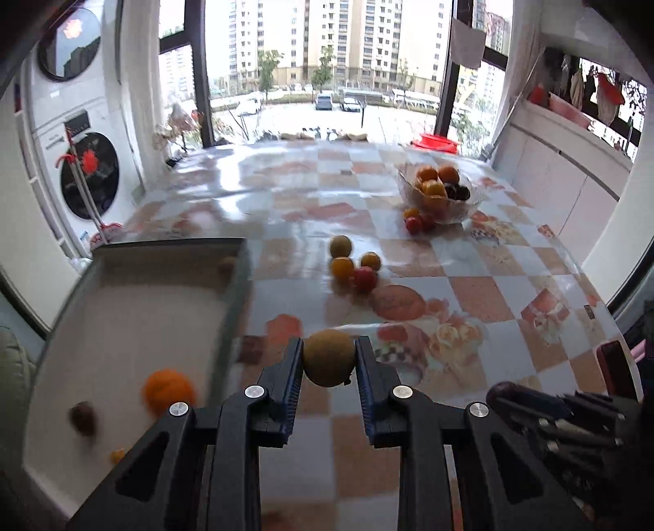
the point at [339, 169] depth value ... 16.8 inches
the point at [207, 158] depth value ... 19.0 inches
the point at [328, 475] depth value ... 5.0 inches
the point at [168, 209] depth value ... 13.2 inches
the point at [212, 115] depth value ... 54.9 inches
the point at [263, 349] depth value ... 7.5 inches
